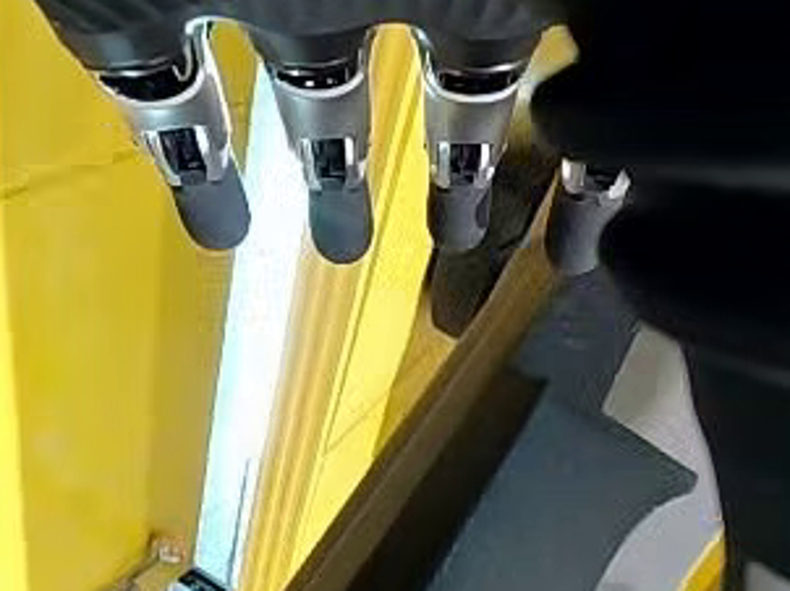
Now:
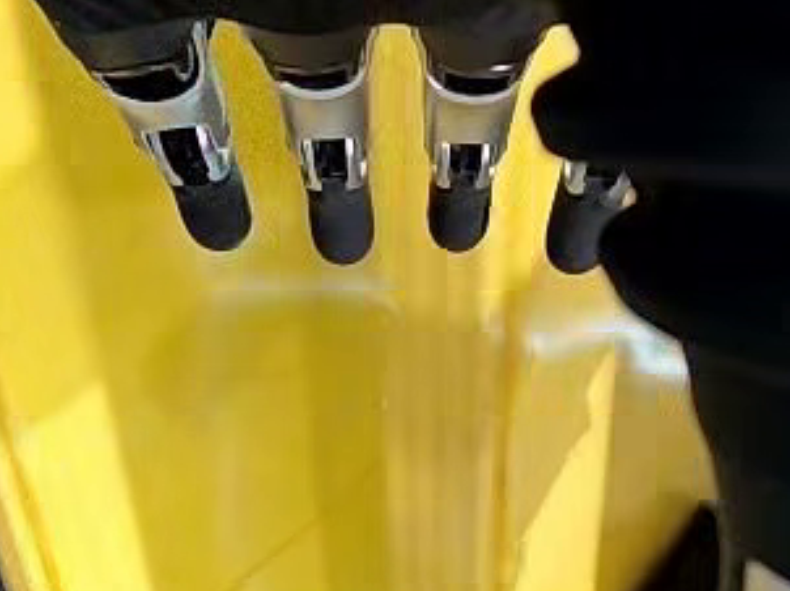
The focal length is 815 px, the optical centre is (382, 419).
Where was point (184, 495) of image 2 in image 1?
[44, 35]
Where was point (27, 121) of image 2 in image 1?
out of view
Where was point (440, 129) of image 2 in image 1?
on the gripper
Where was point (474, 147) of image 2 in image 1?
on the gripper
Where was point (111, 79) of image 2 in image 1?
on the gripper
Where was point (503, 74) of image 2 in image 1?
on the gripper
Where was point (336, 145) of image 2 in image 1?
on the gripper
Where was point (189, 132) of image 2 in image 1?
on the gripper
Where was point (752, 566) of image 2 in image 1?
on the gripper
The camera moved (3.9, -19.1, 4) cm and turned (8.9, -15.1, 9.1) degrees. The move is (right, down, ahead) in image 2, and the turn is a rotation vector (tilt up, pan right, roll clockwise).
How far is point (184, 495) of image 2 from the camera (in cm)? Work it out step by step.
In image 1: (44, 35)
Lens distortion: small
Without the rotation = (44, 35) rotated by (-8.9, 15.1, -9.1) degrees = (247, 236)
Shift in y = 236 − 495 = -259 px
Pixels from centre = 236 − 419 = -183 px
Depth = (focal length × move down − pixels from centre × move ahead) / shift = (815 × (-19.1) − (-183) × 4) / (-259) = (-15566.5 − (-732)) / (-259) = -14834.5 / (-259) = 57.3 cm
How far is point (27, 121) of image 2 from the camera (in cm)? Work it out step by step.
In image 1: out of view, so can't triangulate
Depth by eye ≈ 42.6 cm
